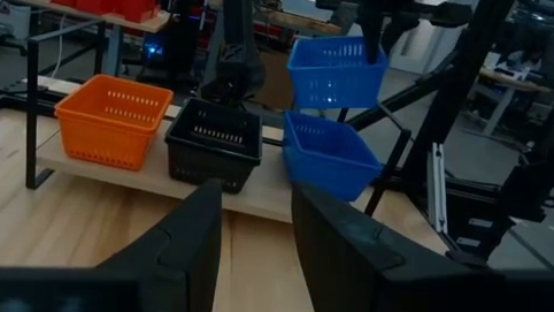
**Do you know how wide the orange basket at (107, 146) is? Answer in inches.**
approx. 4.4 in

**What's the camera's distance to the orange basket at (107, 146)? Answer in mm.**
approx. 430 mm

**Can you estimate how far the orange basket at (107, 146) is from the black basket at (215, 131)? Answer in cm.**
approx. 18.4 cm

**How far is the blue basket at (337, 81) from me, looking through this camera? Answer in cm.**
approx. 50.1 cm

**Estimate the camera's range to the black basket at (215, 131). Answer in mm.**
approx. 568 mm

